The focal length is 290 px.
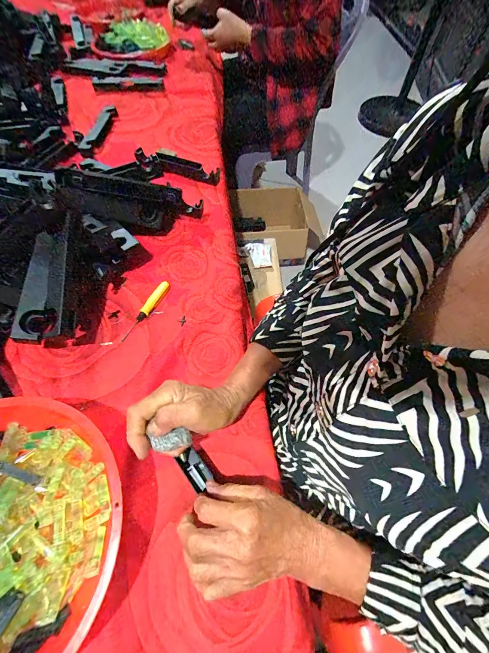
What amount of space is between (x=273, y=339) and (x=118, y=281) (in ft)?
0.979

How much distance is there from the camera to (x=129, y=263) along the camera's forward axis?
50.5cm

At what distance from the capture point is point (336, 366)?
254mm

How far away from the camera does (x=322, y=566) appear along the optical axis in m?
0.261

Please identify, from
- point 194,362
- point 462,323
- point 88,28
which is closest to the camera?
point 462,323

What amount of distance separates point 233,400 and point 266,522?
0.115 meters

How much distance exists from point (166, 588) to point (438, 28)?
2531mm

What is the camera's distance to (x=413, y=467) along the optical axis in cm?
18.7

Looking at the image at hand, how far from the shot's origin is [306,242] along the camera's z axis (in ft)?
3.692

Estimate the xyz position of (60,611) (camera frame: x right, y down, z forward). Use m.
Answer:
(-0.165, 0.255, 0.264)

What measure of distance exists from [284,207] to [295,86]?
0.486 m

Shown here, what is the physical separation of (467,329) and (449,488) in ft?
0.309

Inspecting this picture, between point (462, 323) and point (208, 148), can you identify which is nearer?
point (462, 323)

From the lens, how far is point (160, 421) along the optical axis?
0.273 meters

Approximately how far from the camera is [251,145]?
3.653 ft

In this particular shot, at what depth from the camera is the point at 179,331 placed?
1.452ft

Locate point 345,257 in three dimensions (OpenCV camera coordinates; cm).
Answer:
(8.8, -6.1, 25.8)

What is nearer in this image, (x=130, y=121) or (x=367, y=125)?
(x=130, y=121)

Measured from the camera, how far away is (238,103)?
1.023m

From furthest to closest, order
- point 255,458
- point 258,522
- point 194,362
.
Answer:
1. point 194,362
2. point 255,458
3. point 258,522

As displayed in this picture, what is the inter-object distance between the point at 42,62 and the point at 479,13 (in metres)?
2.179

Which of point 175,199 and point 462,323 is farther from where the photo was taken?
point 175,199

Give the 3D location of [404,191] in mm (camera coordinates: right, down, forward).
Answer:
(117, -99, 216)
